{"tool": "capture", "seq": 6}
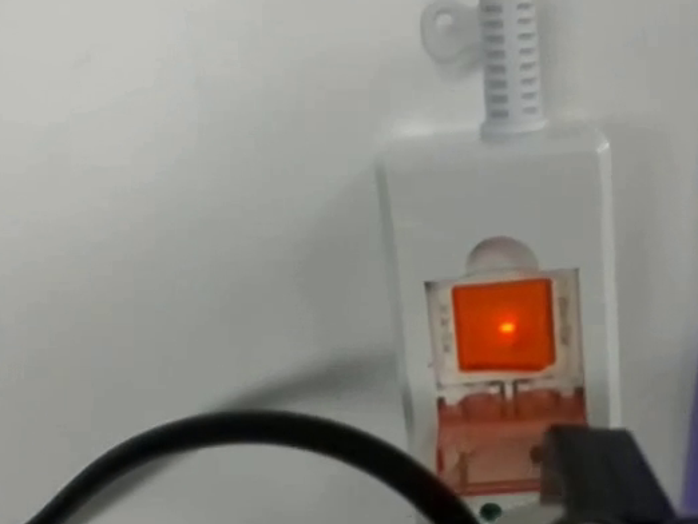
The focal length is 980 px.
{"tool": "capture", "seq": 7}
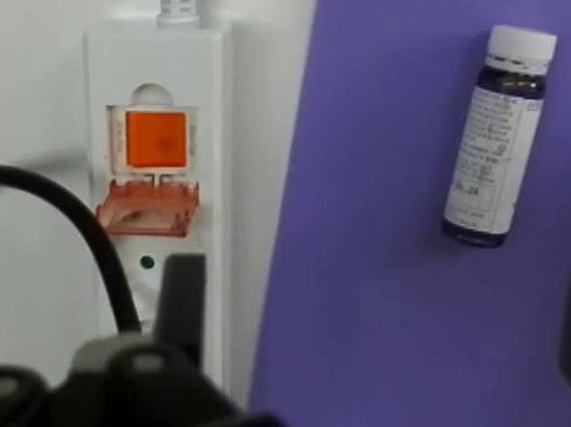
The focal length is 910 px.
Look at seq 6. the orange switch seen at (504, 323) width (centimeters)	2.2
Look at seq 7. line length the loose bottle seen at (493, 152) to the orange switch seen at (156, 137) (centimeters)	11.9
